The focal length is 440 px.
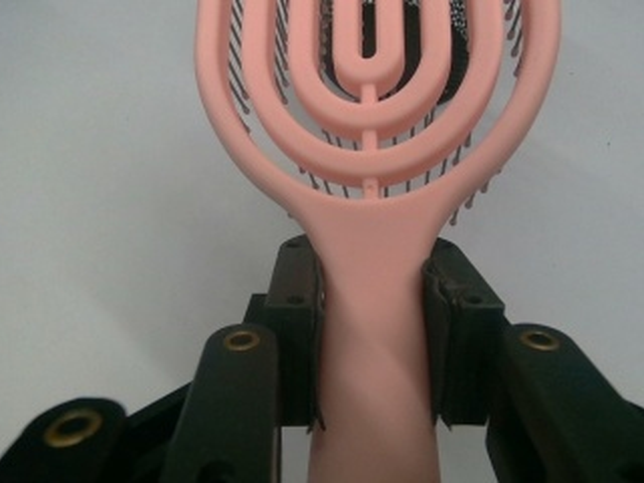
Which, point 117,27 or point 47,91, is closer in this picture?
point 47,91

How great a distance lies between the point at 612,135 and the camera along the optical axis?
0.222 meters

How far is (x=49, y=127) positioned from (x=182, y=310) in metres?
0.117

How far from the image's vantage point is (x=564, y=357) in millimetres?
63

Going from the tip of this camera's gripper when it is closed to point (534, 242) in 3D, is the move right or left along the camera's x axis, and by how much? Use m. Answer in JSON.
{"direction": "right", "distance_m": 0.082}

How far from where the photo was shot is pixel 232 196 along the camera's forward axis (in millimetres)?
193

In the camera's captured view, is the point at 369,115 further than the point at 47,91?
No

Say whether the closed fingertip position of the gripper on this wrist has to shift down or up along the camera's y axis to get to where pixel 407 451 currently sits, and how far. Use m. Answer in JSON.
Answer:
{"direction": "down", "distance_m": 0.028}

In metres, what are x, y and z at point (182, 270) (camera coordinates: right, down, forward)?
(-0.055, 0.012, 0.174)

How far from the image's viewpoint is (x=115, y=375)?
0.154m

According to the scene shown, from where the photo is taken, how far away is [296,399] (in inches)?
2.66

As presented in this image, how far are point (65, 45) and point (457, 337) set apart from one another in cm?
26.1

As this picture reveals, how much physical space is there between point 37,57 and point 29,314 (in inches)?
5.76

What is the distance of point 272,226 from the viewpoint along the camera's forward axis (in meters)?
0.186

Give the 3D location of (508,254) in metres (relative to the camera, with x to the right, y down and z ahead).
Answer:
(0.079, 0.006, 0.185)

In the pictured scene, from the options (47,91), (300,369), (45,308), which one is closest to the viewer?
(300,369)

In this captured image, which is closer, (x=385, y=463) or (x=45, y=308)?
(x=385, y=463)

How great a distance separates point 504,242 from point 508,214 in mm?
15

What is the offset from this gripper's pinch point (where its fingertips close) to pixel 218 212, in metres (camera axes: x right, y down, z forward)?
(-0.055, -0.019, 0.076)

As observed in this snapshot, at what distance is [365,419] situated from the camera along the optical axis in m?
0.072

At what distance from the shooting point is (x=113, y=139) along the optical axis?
0.672 feet

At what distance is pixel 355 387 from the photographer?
7.3cm

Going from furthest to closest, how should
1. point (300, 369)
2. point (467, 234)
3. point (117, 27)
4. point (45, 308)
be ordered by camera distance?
point (117, 27) > point (467, 234) > point (45, 308) > point (300, 369)

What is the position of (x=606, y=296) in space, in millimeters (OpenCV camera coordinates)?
(117, 23, 177)

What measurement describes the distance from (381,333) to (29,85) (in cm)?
23.3

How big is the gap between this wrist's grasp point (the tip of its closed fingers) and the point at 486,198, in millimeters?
111

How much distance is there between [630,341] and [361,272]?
15.0 centimetres
